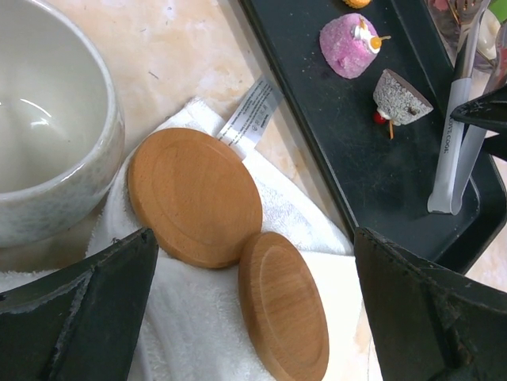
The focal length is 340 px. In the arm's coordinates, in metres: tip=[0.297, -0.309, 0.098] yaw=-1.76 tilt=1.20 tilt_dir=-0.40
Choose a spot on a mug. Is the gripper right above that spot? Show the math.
Mug: pixel (9, 119)
Spot straight below the gripper: (213, 246)
Gap right in the image ~ -0.106 m
Gap up in the image ~ 0.061 m
Image right, in the arm's axes = (cos(yaw), sin(yaw)) = (cos(-1.76), sin(-1.76)) = (-0.188, -0.982)
Image up, in the arm's axes = (-sin(yaw), cos(yaw)) = (0.982, -0.188)
Move = gap right * image right + gap up * image up = -0.106 * (-0.188, -0.982) + 0.061 * (0.982, -0.188) = (0.080, 0.093) m
Target = tip + move = (0.297, -0.309) + (0.080, 0.093) = (0.377, -0.216) m
Distance to move = sqrt(0.080**2 + 0.093**2) = 0.123 m
Lined up (within 0.02 m)? 0.123 >= 0.02, so no
